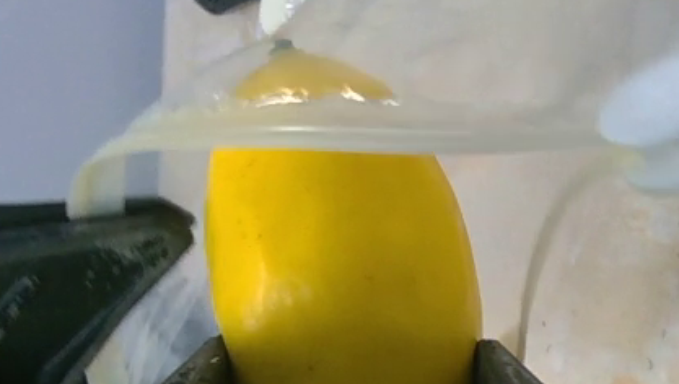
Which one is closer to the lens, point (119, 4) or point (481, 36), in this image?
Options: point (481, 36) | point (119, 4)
point (481, 36)
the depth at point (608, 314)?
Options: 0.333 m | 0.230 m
0.230 m
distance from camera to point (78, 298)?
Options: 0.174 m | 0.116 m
0.174 m
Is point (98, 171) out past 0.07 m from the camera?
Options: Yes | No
Yes
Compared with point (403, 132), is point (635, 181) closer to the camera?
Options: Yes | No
No
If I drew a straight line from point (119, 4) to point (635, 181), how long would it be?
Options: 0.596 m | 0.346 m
0.596 m
